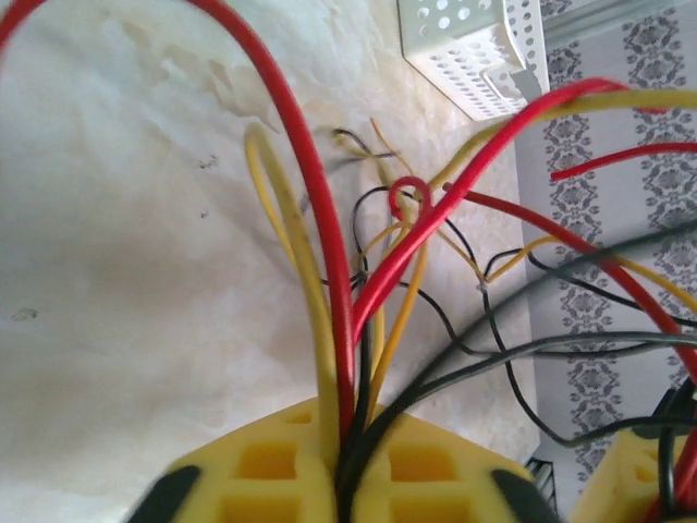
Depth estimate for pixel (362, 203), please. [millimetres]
268 mm.
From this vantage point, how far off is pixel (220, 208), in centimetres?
17.3 cm.
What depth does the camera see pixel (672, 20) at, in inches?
26.1 in.
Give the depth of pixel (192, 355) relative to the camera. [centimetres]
15.4 cm.
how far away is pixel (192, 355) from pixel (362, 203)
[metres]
0.150 m.
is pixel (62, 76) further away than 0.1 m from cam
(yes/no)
Yes.
